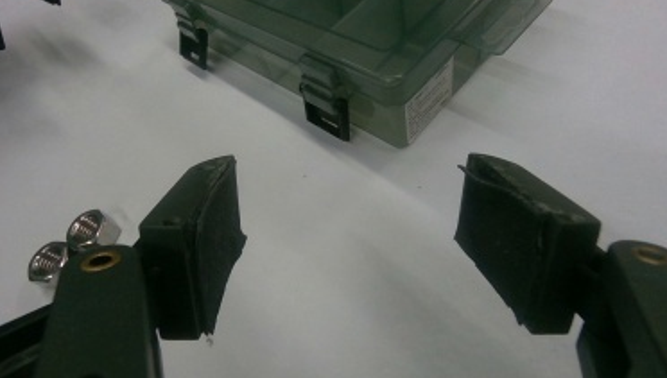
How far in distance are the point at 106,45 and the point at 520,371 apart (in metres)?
0.35

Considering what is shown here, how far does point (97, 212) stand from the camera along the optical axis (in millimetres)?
191

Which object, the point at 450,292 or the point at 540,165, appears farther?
the point at 540,165

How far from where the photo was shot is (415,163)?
179mm

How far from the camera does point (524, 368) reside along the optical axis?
12.5 centimetres

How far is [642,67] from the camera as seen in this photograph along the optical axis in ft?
0.59

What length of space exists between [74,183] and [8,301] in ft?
0.23

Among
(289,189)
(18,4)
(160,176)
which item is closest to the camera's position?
(289,189)

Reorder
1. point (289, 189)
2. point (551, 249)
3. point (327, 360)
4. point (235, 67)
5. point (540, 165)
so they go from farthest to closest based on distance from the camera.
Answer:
point (235, 67) → point (289, 189) → point (540, 165) → point (327, 360) → point (551, 249)

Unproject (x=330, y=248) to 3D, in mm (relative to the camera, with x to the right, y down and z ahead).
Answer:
(-1, 25, 165)

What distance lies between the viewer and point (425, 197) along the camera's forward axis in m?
0.17

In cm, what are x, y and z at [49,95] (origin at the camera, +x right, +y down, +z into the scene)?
(-21.5, -7.0, 28.6)

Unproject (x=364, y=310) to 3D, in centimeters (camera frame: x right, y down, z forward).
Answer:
(1.2, 4.6, 14.7)

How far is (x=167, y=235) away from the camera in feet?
0.23

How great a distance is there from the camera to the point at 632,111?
0.17 metres

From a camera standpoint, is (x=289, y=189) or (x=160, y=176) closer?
(x=289, y=189)

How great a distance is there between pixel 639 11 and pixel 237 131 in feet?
0.71

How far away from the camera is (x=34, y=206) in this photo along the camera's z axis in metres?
0.22

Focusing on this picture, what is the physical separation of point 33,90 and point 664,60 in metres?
0.40

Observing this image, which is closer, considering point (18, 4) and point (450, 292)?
point (450, 292)

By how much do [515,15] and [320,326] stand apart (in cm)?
15.4

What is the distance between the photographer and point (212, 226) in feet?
0.26

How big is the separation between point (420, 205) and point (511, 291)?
83 mm
